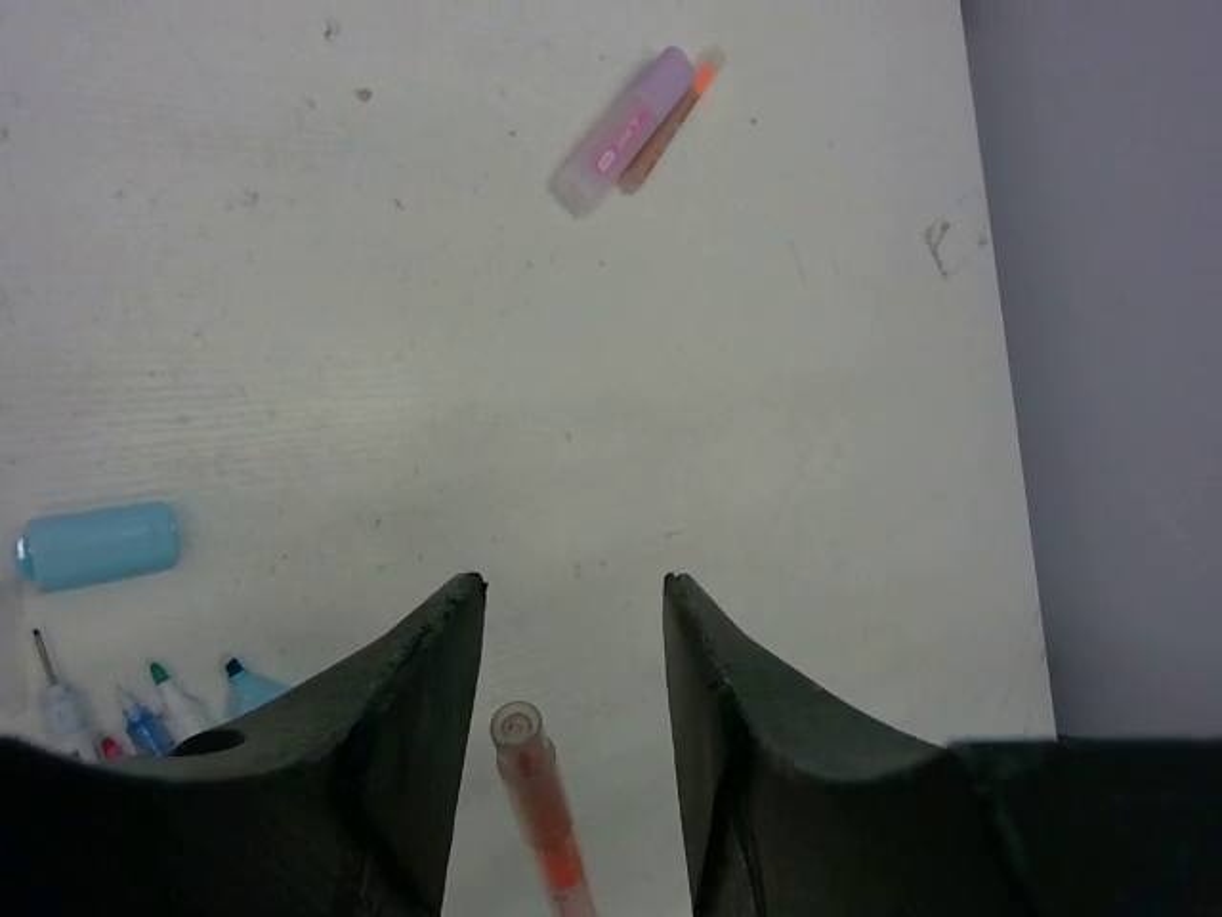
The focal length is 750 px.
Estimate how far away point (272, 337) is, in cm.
28.6
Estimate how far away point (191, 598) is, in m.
0.265
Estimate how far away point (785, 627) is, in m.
0.448
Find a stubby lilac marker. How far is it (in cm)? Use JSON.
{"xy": [613, 144], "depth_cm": 37.4}
